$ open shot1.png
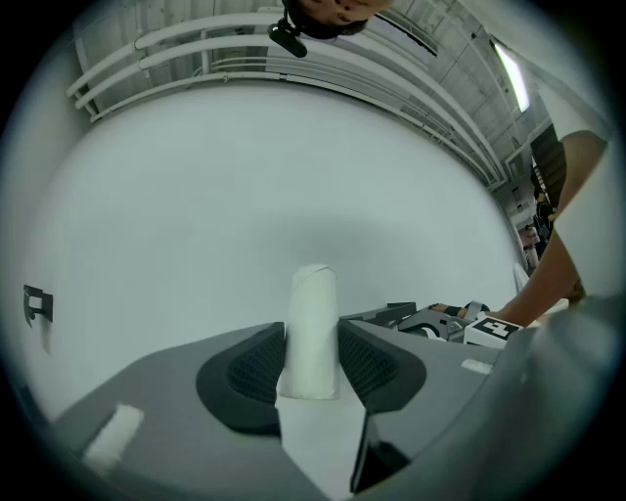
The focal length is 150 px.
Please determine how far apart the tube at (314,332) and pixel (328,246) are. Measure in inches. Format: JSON {"value_in": 10.5}
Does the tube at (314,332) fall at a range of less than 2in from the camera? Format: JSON {"value": false}
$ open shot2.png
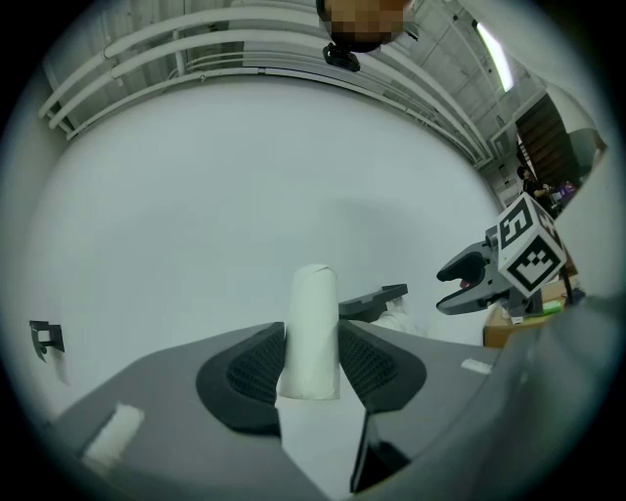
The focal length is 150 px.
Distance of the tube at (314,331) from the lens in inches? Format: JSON {"value_in": 3.6}
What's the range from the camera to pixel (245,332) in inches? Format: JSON {"value_in": 2.8}
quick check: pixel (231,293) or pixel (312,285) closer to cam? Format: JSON {"value": "pixel (312,285)"}
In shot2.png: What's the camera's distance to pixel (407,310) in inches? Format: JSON {"value_in": 15.0}
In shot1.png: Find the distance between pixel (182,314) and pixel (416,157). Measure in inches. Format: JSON {"value_in": 49.9}
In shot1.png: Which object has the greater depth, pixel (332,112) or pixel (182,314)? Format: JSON {"value": "pixel (332,112)"}
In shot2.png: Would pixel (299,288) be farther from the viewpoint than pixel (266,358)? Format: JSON {"value": true}
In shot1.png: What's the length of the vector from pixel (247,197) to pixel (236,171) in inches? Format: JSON {"value_in": 4.2}
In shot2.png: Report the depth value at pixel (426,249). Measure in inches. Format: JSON {"value_in": 18.9}
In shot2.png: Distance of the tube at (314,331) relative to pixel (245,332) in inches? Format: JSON {"value_in": 1.8}
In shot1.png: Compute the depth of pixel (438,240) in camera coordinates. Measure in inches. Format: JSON {"value_in": 19.0}
